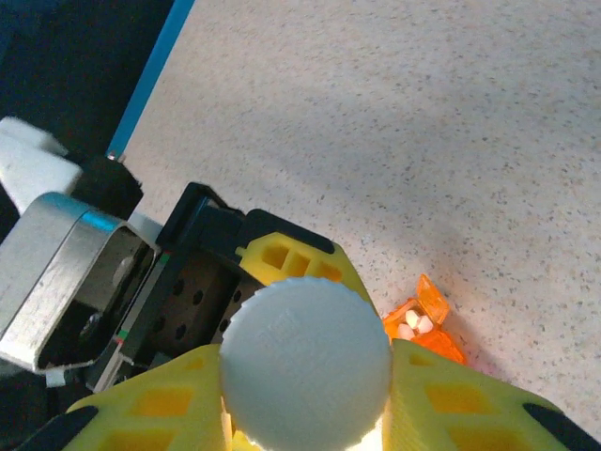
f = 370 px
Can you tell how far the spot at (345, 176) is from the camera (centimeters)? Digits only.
35.1

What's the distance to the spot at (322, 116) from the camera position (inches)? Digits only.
15.0

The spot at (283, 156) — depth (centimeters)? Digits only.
40.0

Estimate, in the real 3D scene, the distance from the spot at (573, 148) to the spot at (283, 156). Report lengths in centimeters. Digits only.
25.7

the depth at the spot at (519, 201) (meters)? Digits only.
0.263

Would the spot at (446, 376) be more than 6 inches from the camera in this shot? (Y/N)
N.

